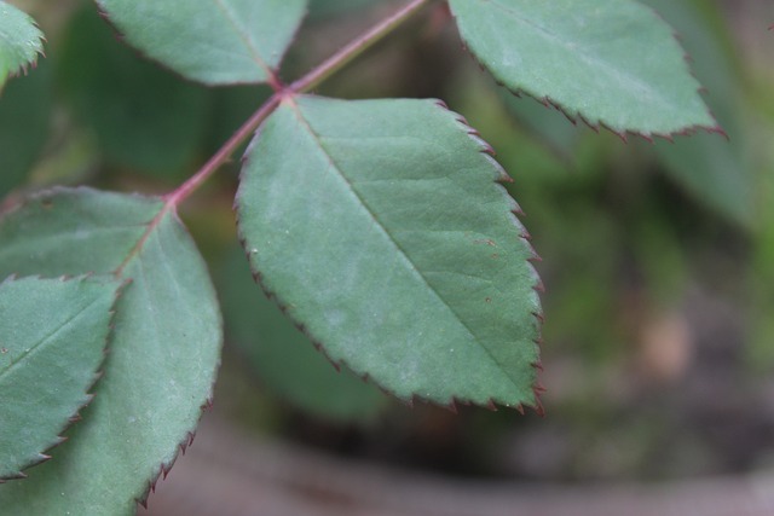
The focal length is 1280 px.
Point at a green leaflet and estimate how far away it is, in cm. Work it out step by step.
Pixel: (394, 248)
Endpoints: (276, 112), (535, 403)
Size in pixels = sqrt((535 - 276)^2 + (403 - 112)^2) = 390 px
Physical size ≈ 4.4 cm
Depth = focal length * physical size / size in pixels = 1280 * 4.4 / 390 = 14.4 cm
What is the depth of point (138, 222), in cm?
15.7
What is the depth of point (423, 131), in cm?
14.9
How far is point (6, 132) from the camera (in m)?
0.191
